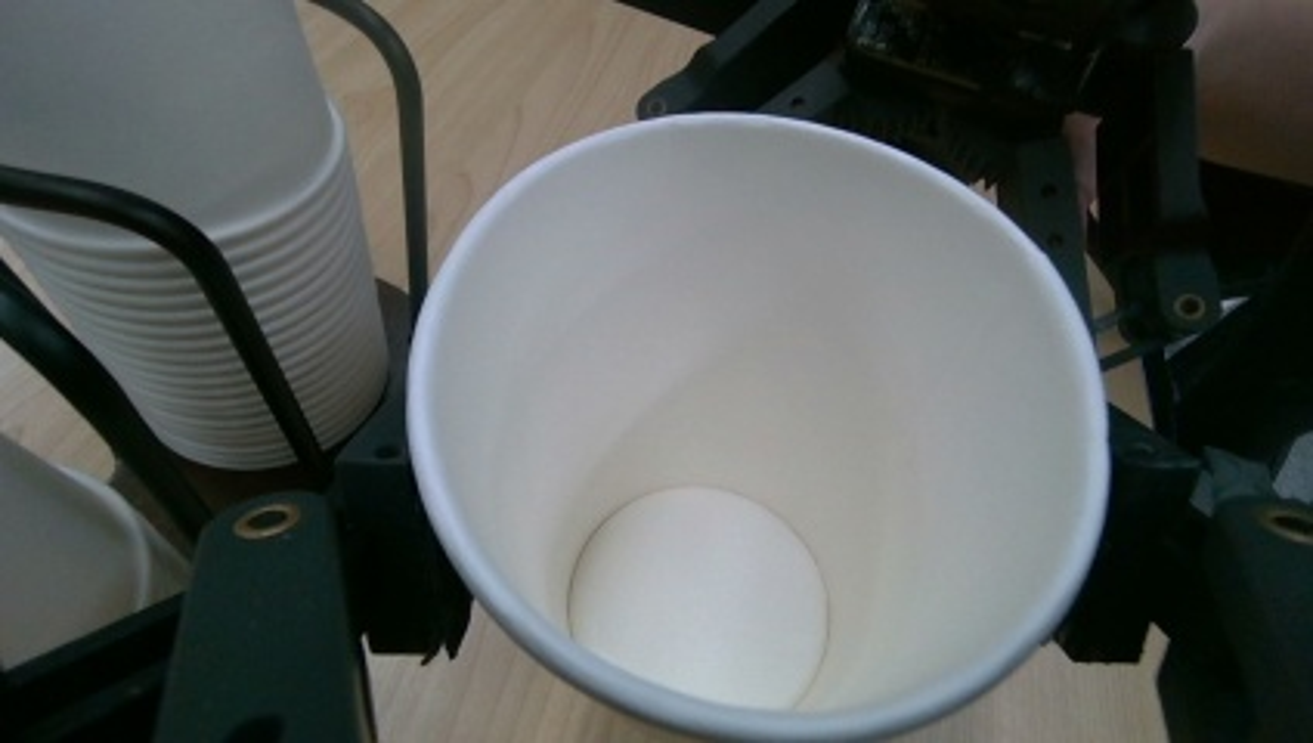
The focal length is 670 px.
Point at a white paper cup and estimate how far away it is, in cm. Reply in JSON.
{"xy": [760, 456], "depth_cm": 12.1}
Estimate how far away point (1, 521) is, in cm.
10.9
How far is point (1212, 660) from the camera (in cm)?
6.5
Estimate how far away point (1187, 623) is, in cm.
6.8
